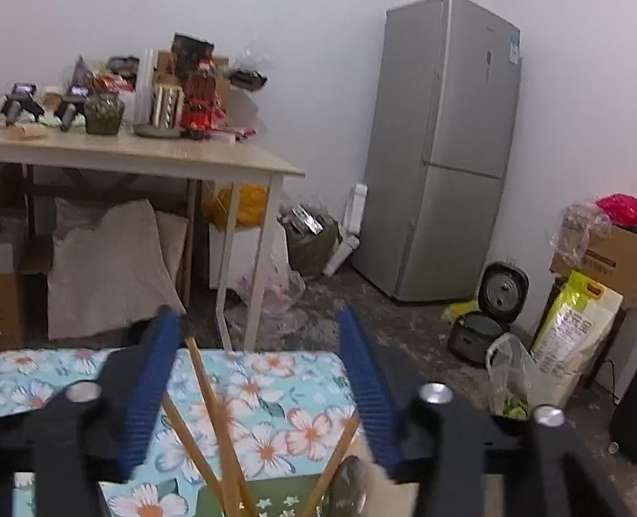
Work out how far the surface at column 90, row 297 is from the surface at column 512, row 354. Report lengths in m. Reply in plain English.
Straight-line distance, the surface at column 90, row 297 to the surface at column 512, row 354: 1.419 meters.
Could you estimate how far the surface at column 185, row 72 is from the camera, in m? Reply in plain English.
The distance from the camera to the surface at column 185, row 72 is 1.515 meters.
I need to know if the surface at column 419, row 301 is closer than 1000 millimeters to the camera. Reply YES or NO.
NO.
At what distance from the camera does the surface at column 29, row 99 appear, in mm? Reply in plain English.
Measured from the camera, the surface at column 29, row 99 is 980 millimeters away.
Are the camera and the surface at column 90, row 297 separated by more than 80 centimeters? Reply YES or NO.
YES.
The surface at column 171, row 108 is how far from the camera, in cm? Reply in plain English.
The surface at column 171, row 108 sits 114.7 centimeters from the camera.
